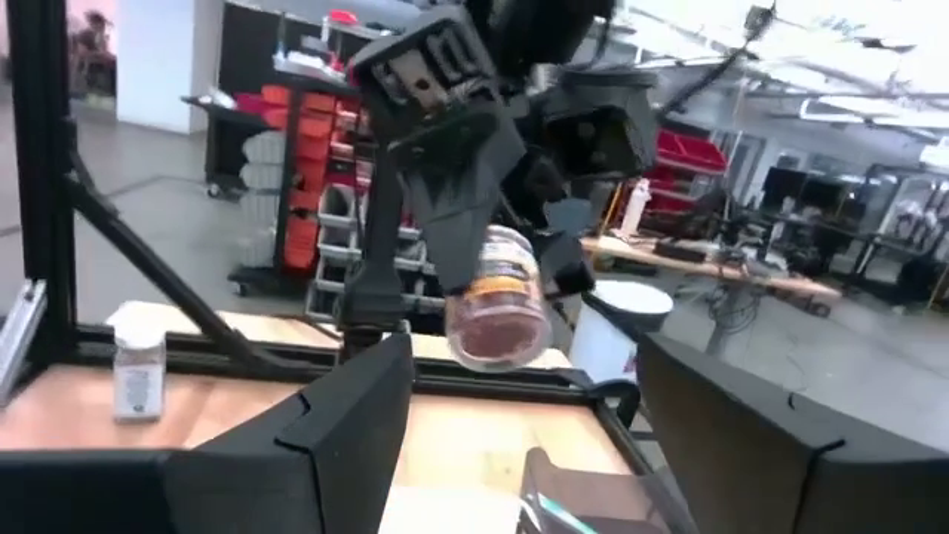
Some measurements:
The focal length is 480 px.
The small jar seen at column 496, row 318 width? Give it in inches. 1.5 in
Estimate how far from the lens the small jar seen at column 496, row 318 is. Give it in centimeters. 17.6 cm
